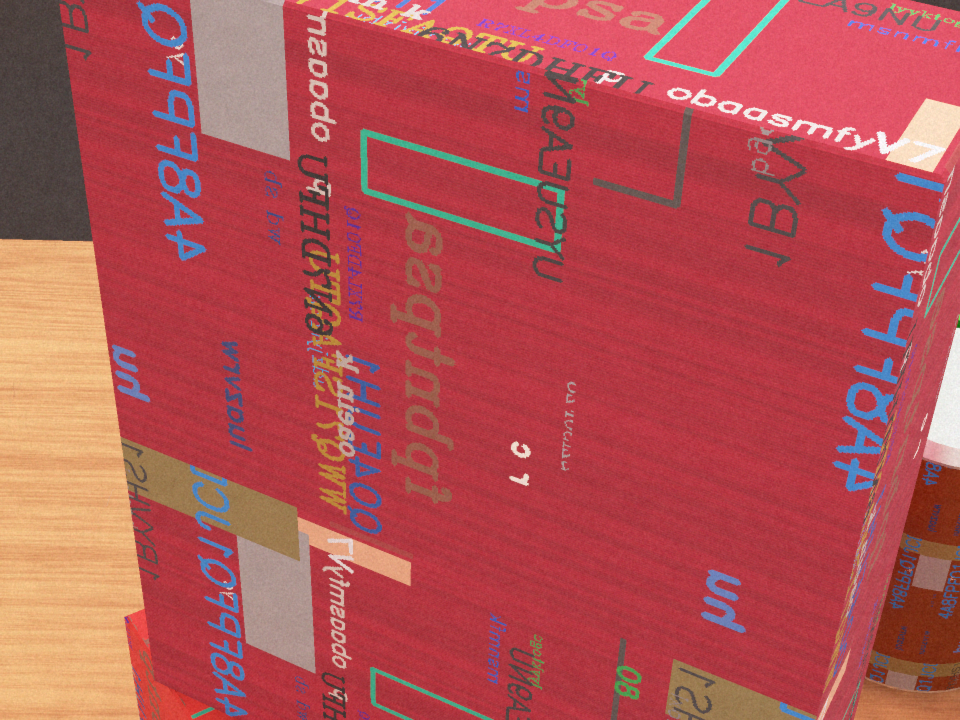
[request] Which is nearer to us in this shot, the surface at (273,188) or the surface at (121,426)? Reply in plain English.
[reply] Of the two, the surface at (273,188) and the surface at (121,426), the one nearest the camera is the surface at (273,188).
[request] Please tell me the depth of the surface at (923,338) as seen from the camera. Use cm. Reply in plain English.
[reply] Measured from the camera, the surface at (923,338) is 27.5 centimeters away.
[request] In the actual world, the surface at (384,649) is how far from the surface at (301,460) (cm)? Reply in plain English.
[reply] distance from the surface at (384,649) to the surface at (301,460) is roughly 5.3 centimeters
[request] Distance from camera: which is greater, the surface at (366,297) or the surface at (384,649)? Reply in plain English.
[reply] Between the surface at (366,297) and the surface at (384,649), the greater distance from the camera belongs to the surface at (384,649).
